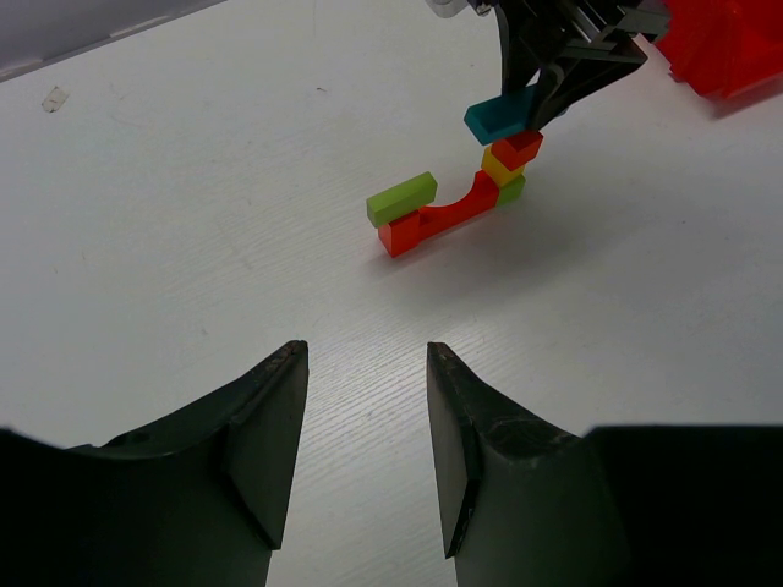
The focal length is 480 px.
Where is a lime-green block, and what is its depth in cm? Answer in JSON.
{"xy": [404, 198], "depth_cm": 33.2}
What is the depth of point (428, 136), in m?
0.441
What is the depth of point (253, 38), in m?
0.495
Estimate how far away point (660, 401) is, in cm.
34.4
